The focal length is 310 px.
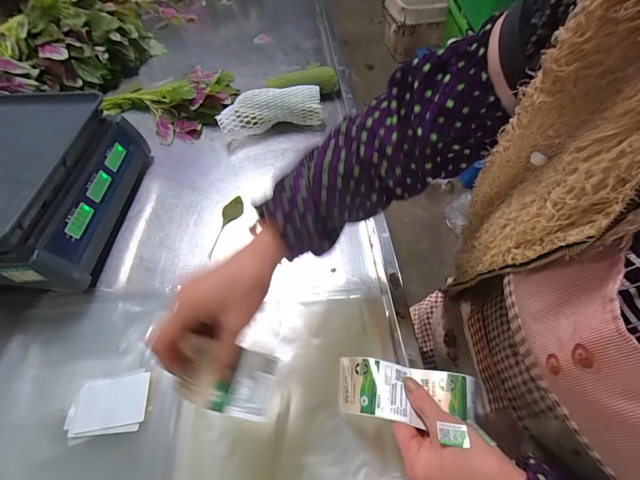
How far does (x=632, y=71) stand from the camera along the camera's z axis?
15.9cm

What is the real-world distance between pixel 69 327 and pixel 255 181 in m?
0.370

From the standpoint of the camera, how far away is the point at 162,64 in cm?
87.1

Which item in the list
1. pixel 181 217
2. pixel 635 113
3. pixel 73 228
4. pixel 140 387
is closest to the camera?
pixel 635 113

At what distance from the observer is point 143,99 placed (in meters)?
0.715

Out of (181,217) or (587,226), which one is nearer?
(587,226)

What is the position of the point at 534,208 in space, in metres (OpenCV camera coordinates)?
(0.151, -0.022, 0.215)

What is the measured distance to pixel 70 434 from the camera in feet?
1.208

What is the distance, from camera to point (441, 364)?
0.486 m

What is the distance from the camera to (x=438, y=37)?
2.084 metres

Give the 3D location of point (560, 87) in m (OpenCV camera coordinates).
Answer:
(0.142, -0.090, 0.180)

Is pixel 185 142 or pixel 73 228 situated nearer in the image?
pixel 73 228

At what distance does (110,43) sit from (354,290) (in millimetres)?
849

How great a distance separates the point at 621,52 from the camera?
0.509 ft

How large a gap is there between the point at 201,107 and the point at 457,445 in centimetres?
73.2

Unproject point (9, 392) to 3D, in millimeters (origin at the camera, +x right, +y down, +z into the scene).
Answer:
(-408, 201, 402)

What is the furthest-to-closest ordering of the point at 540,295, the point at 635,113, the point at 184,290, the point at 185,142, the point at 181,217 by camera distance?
1. the point at 185,142
2. the point at 181,217
3. the point at 184,290
4. the point at 540,295
5. the point at 635,113

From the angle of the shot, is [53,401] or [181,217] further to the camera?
[181,217]

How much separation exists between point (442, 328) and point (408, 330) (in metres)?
0.145

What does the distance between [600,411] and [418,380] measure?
0.174m

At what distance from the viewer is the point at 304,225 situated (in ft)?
0.875

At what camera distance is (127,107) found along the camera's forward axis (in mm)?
726

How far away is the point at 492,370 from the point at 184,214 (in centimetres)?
52.9
